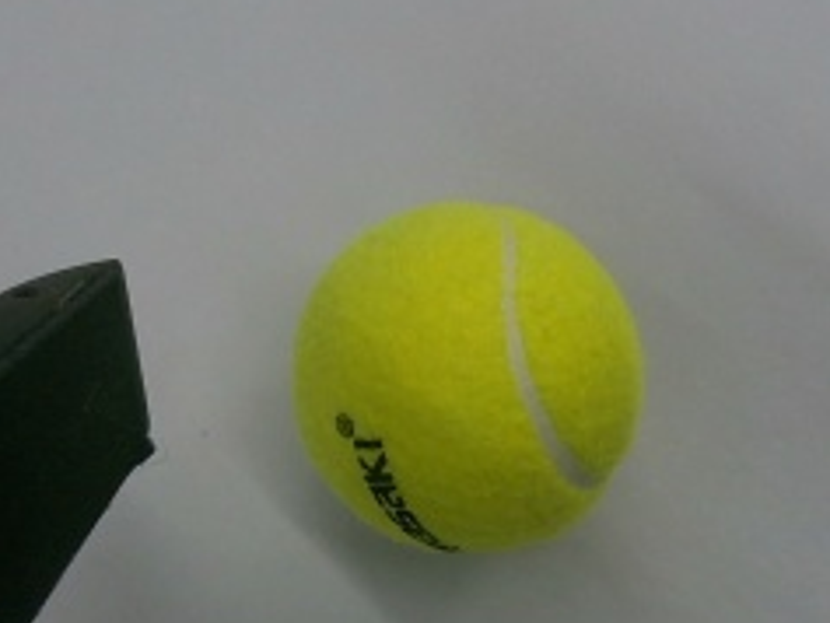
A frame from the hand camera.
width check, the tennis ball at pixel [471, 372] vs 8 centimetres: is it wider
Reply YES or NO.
NO

